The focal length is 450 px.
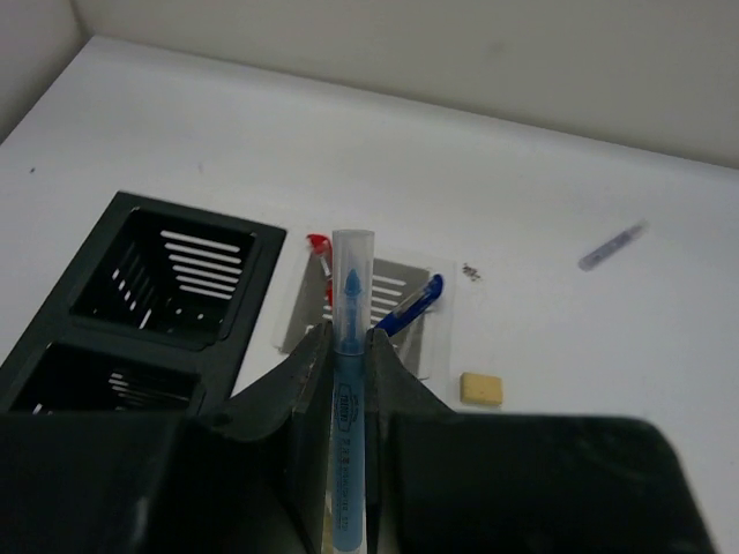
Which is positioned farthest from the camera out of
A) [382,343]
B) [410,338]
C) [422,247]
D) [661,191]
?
[661,191]

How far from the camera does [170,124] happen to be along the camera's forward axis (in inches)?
19.60

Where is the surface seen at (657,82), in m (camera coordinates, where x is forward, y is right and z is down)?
(0.530, 0.348, -0.240)

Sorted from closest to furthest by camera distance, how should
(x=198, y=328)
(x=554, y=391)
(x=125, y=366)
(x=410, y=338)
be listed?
(x=125, y=366)
(x=410, y=338)
(x=198, y=328)
(x=554, y=391)

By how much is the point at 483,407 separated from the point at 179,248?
10.34 inches

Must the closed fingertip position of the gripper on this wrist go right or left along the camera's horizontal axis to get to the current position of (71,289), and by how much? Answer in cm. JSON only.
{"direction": "left", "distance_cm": 14.9}

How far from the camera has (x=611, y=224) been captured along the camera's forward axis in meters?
0.51

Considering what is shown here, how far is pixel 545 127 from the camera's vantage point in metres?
0.60

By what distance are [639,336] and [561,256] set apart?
0.349 ft

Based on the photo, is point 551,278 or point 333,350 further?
point 551,278

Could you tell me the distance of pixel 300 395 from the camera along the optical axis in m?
0.09

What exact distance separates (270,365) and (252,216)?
0.25 m

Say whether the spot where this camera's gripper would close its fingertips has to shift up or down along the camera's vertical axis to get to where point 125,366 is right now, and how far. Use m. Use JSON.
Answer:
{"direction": "down", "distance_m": 0.025}

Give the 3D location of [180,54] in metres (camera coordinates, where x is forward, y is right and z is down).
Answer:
(0.566, -0.233, -0.291)

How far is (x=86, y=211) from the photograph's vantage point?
419 mm

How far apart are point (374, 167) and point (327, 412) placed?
0.42 m

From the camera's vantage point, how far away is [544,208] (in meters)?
0.51

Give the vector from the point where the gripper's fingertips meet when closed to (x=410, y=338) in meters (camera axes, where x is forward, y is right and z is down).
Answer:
(0.127, 0.033, 0.016)

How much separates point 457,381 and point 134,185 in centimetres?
36.1

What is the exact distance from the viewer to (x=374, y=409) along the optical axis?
0.08m

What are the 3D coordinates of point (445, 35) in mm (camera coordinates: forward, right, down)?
(513, 92, -285)

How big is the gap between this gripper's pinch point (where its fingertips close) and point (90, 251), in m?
0.18

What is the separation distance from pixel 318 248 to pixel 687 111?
21.72 inches

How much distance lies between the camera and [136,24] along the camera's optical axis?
21.36 inches

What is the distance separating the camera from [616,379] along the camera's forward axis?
0.40 meters

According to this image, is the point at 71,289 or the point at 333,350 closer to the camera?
the point at 333,350

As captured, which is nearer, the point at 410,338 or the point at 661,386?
the point at 410,338
